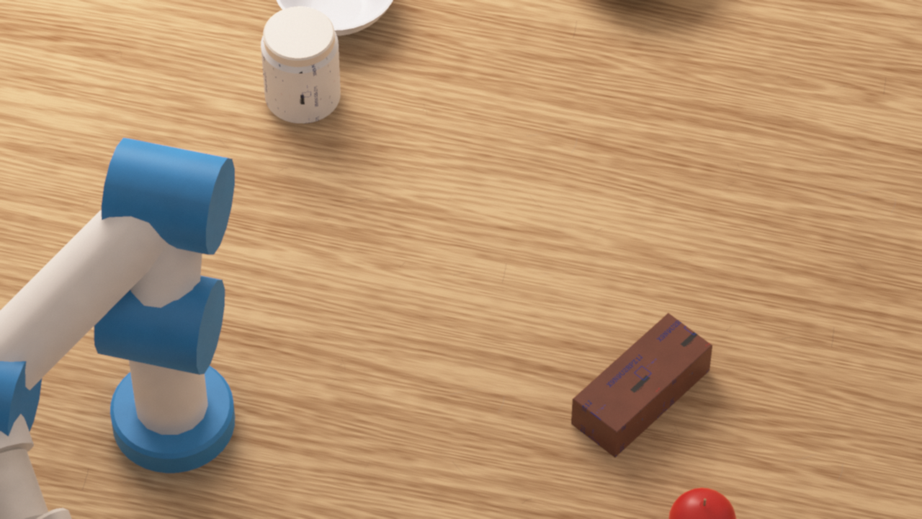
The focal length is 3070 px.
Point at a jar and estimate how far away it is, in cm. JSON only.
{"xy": [300, 65], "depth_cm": 337.7}
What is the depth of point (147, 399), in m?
3.12
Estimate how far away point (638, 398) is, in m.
3.18
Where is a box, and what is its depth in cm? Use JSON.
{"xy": [641, 385], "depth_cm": 318.7}
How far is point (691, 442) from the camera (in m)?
3.20
